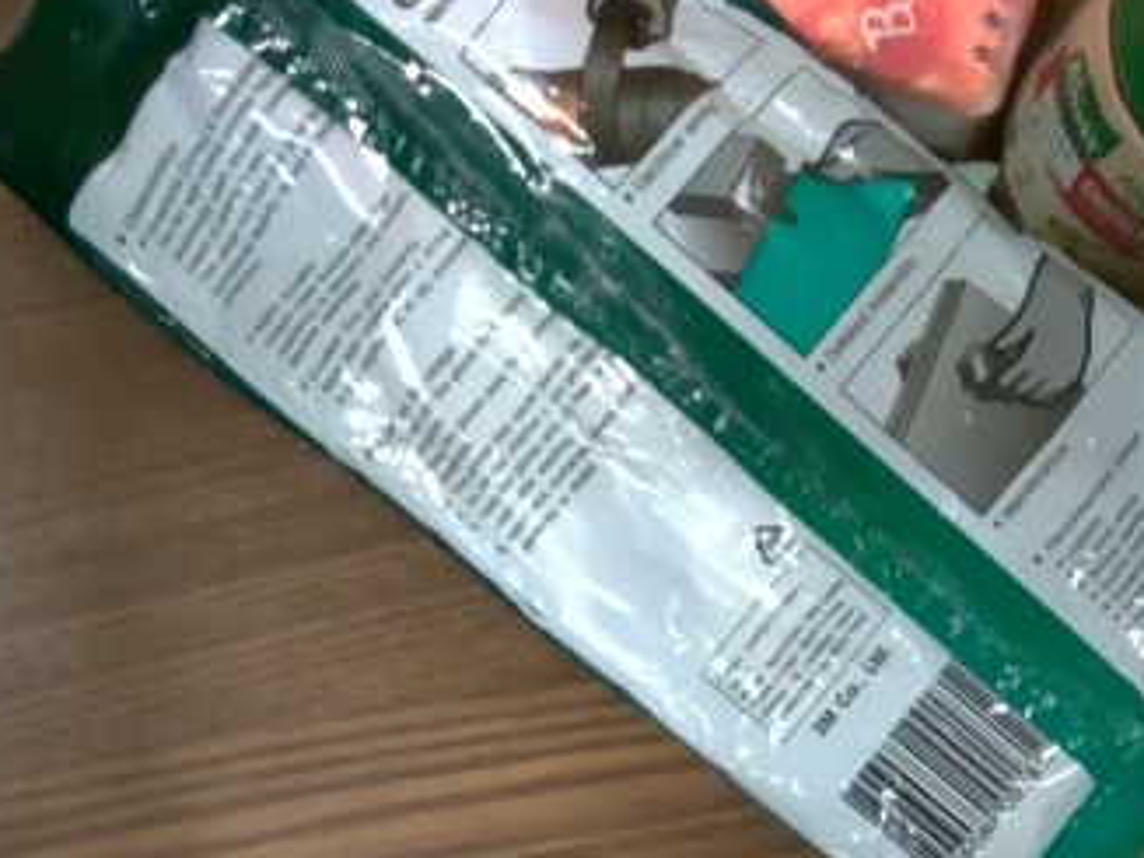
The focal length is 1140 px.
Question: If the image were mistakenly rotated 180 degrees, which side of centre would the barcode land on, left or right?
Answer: Left.

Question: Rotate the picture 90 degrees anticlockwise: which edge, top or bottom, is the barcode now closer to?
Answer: Top.

